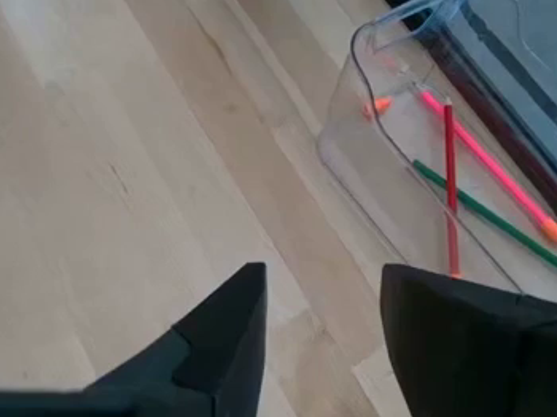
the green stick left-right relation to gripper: Right.
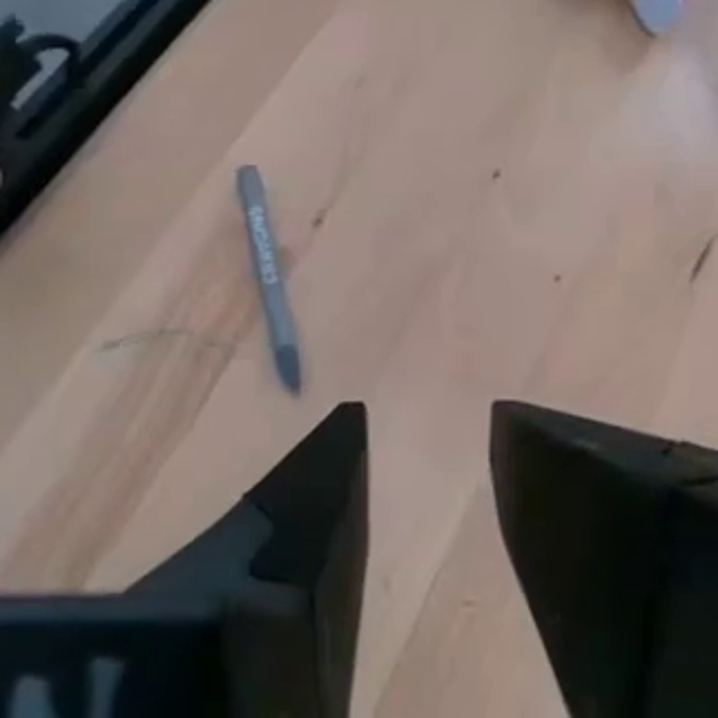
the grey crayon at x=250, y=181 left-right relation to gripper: Left.
